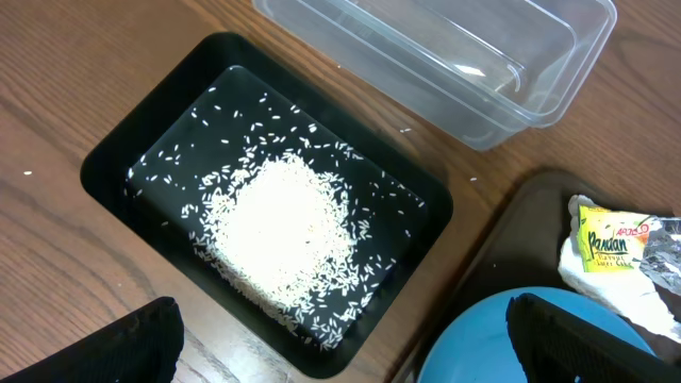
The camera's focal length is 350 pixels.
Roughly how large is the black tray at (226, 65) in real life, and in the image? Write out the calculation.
True size: about 27.7 cm
Edge pixels: (148, 96), (395, 296)
Size in the image = sqrt((395 - 148)^2 + (296 - 96)^2) = 318 px
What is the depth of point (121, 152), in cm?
30.4
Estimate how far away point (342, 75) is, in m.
0.355
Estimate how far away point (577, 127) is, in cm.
35.5
